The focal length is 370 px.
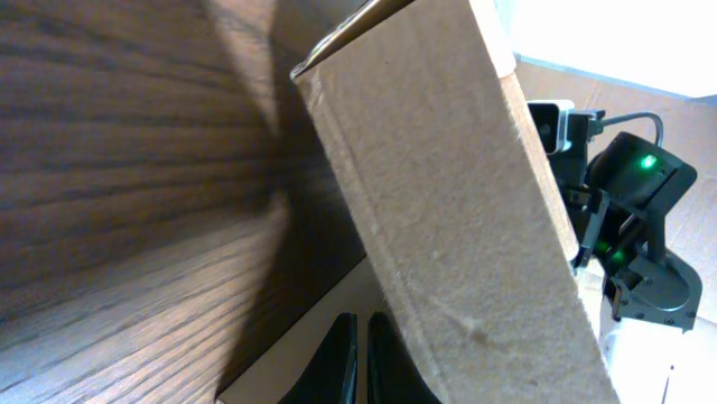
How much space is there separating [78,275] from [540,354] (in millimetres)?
86

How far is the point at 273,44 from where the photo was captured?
3.31 inches

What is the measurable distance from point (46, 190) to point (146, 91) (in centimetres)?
2.1

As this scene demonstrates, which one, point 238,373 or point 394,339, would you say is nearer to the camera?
point 394,339

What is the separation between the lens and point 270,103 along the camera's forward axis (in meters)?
0.091

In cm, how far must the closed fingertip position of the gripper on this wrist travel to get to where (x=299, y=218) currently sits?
4.9

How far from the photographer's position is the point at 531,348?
7.1cm

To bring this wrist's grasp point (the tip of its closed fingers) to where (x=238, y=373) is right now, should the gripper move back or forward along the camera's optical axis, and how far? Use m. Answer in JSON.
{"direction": "forward", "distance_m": 0.033}

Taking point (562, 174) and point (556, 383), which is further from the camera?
point (562, 174)

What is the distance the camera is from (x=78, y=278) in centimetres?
6.2

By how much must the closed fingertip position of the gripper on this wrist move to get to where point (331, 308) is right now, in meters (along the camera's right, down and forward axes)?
(-0.014, 0.017, 0.081)

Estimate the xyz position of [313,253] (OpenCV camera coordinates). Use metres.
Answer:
(-0.020, 0.021, 0.152)

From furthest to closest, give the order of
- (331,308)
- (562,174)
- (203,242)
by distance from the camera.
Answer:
(562,174) → (331,308) → (203,242)

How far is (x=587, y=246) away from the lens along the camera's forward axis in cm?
27.8

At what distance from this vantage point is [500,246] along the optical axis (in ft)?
0.221

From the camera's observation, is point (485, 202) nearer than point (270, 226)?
Yes

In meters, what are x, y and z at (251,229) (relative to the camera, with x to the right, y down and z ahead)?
(-0.031, 0.008, 0.104)

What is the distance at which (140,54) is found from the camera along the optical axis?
57 millimetres

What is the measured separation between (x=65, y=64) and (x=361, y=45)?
0.145ft

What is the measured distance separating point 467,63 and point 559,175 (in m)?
0.282

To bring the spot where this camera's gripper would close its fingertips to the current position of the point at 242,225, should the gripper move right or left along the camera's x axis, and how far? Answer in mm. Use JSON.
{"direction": "left", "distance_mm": 32}

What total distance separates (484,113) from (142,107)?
0.191 ft

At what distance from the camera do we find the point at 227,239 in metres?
0.096

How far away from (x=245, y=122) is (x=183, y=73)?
0.021 metres

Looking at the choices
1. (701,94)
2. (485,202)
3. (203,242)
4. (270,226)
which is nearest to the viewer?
(485,202)

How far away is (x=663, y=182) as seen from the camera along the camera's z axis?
318 millimetres

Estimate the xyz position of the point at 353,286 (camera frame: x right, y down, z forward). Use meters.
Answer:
(-0.004, 0.045, 0.197)
